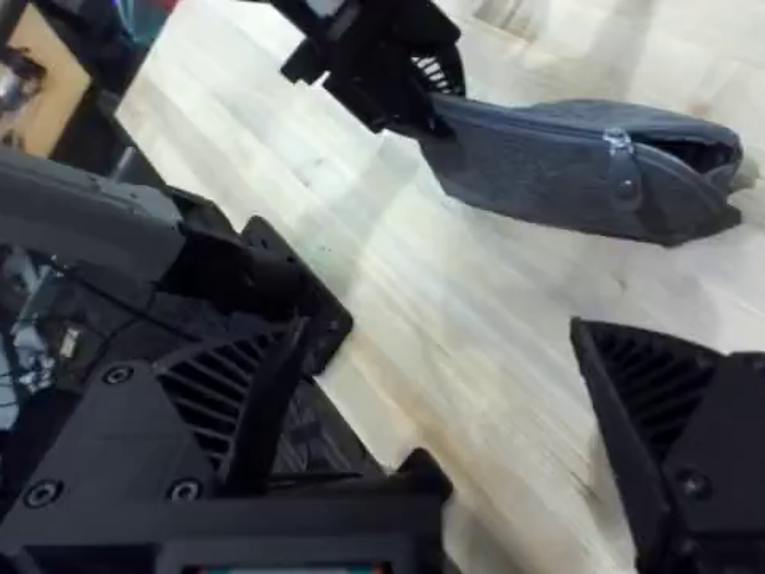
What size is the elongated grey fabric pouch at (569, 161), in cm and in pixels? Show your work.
Real span ≈ 20.9 cm
Edges: (428, 138), (730, 188)
Span in the image = √((730 - 428)² + (188 - 138)²) = 306 px
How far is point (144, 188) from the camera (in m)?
0.461
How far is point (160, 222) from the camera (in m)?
0.437
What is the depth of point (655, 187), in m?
0.345
